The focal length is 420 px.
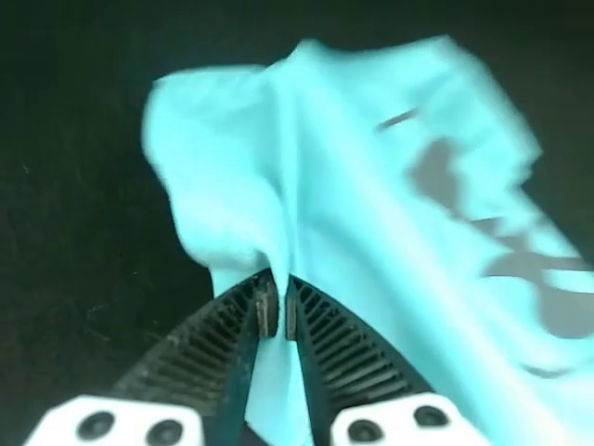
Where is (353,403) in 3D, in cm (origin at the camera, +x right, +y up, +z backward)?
(0.9, -3.6, -8.4)

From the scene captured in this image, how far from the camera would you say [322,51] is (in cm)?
17.3

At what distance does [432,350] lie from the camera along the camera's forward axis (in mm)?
169

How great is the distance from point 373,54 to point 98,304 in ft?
0.531

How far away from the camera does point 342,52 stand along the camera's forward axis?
173 millimetres

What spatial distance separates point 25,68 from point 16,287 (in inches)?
3.82

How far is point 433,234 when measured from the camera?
0.172m

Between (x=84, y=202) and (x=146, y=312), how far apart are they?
0.183 feet

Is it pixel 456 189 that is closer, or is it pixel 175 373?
pixel 175 373

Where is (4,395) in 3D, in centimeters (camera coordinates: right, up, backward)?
(-14.3, -8.2, -19.7)

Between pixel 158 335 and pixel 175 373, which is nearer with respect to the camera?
pixel 175 373

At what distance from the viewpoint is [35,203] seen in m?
0.186

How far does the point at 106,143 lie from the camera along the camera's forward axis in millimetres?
181

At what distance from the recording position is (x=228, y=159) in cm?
16.5

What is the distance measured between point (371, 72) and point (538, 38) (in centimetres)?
7.0

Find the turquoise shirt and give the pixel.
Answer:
(391, 185)

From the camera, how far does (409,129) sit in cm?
17.1
